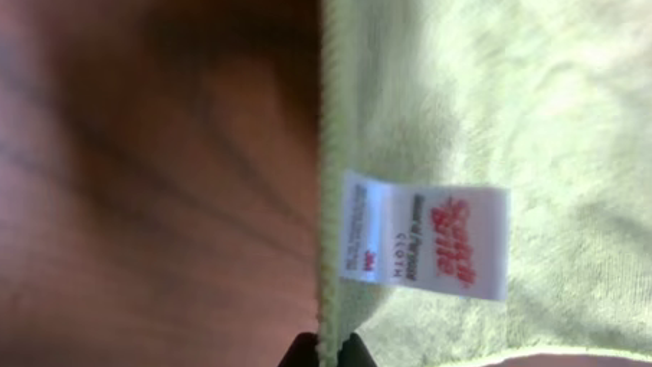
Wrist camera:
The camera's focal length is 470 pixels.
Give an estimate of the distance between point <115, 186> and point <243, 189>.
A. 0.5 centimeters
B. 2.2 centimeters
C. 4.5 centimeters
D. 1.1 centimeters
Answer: C.
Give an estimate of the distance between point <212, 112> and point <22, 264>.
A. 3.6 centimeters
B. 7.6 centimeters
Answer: B.
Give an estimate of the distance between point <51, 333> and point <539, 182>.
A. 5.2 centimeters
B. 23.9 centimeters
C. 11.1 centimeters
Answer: B.
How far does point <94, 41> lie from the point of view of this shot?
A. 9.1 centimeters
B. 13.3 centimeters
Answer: B.
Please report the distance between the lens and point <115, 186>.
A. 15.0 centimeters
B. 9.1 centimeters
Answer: A.
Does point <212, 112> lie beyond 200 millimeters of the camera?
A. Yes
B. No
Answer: B.
